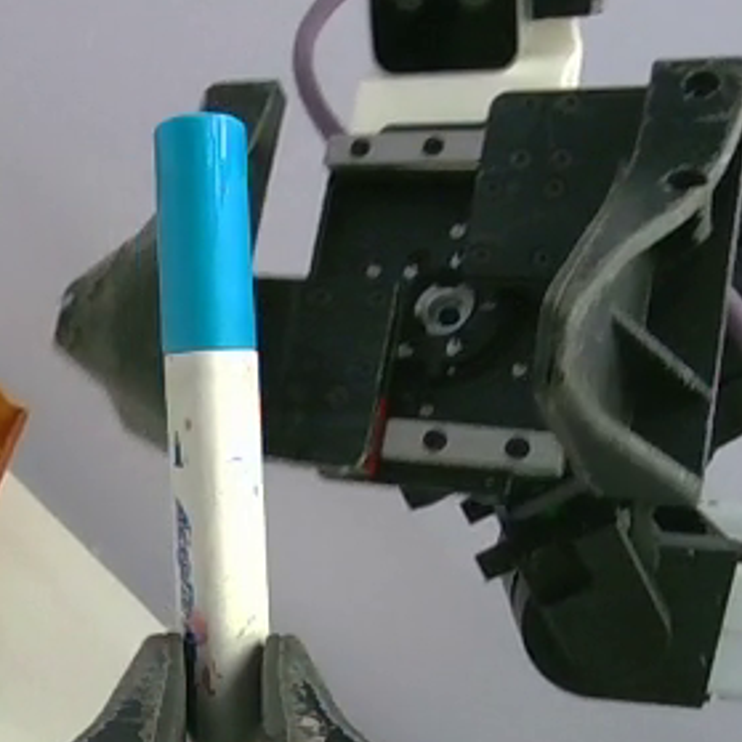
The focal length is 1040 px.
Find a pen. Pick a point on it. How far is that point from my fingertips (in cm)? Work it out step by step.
Where the fingertips would meet: pixel (225, 659), depth ≈ 14.9 cm
Pen: pixel (211, 368), depth ≈ 13.6 cm
Forward = object depth − fingertip depth = 13.6 − 14.9 = -1.3 cm
Right of the fingertips ≈ -0.2 cm
Down from the fingertips ≈ -4.0 cm
Distance = √(forward² + right² + down²) = √((-1.3)² + (-0.2)² + (-4.0)²) = 4.2 cm
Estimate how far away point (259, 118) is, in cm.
26.3
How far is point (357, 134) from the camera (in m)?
0.278
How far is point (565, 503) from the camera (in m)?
0.324
